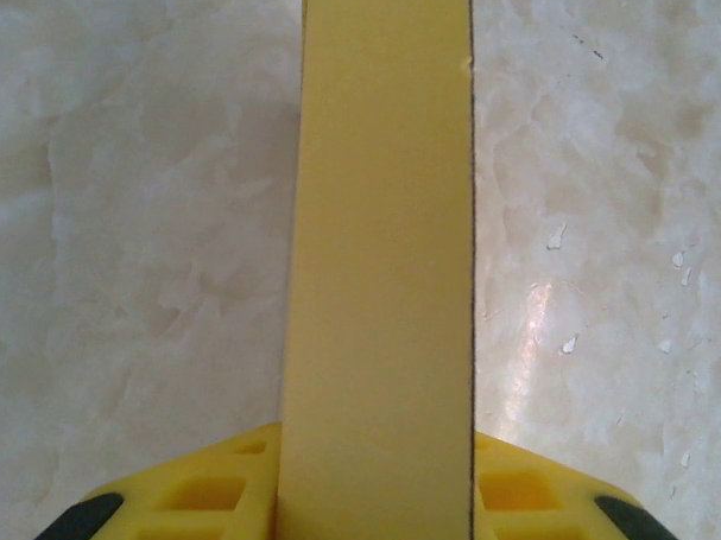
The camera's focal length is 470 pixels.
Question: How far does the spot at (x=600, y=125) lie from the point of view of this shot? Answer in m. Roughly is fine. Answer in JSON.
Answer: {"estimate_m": 0.25}

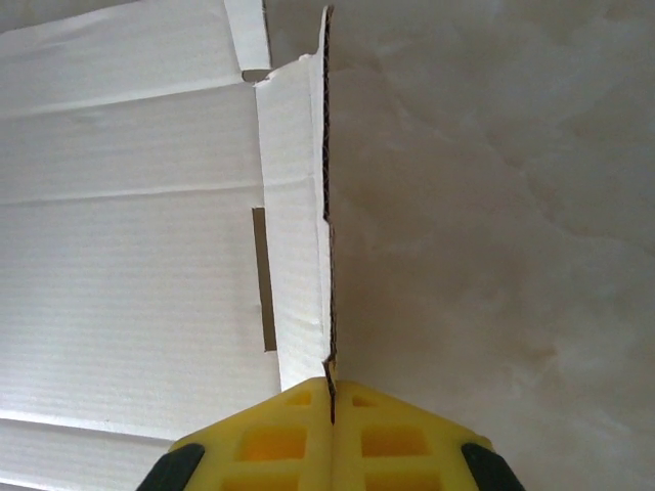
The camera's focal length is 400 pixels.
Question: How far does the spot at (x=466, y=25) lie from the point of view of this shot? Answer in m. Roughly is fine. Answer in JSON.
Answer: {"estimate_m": 0.16}

